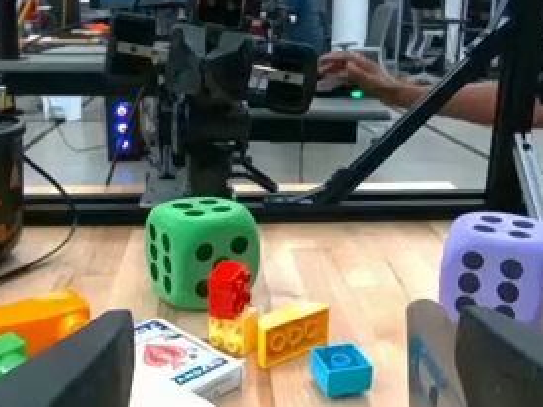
Is the orange block near (44, 317) sitting left or right of the blue block near (341, 366) in the photo?
Left.
For the blue block near (341, 366) to end up at the red block near (231, 276), does it shift right or left?
Left.
relative to the blue block near (341, 366), is the green die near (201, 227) left or right in the picture?
Left.
